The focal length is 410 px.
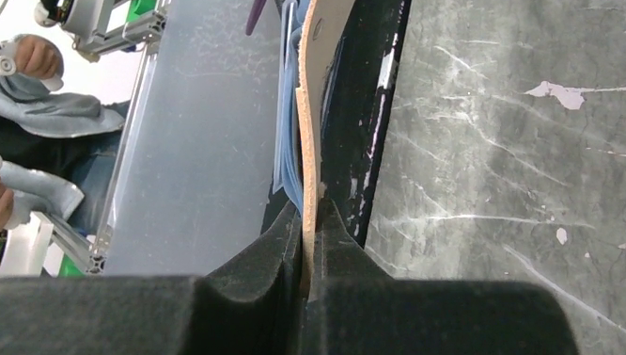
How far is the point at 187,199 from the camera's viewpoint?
525mm

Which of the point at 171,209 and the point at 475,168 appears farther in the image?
the point at 171,209

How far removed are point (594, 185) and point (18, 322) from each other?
0.253 metres

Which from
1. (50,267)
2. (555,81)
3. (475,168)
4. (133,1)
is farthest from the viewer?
(50,267)

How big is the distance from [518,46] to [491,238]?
12.6cm

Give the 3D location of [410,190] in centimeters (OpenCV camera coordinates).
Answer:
(7.1, 0.9, 29.7)

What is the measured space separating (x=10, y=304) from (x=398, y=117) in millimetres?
303

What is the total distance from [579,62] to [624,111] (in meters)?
0.039

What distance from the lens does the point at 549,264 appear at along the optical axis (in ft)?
0.736

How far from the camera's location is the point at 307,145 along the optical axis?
4.59 inches

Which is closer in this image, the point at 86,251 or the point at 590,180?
the point at 590,180

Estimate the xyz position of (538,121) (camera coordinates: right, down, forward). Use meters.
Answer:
(0.137, -0.034, 0.241)

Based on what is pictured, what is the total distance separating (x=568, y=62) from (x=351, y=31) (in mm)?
189

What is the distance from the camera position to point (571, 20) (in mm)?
236

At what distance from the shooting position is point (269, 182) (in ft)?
1.338

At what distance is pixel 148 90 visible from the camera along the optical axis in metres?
0.698

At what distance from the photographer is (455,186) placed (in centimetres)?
27.2

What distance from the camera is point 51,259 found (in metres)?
0.886

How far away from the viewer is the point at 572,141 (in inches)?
8.88

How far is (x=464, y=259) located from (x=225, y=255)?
26.5cm

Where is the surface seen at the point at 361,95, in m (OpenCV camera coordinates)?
(0.042, -0.070, 0.346)

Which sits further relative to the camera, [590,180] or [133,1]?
[133,1]

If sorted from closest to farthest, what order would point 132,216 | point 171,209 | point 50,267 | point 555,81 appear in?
1. point 555,81
2. point 171,209
3. point 132,216
4. point 50,267
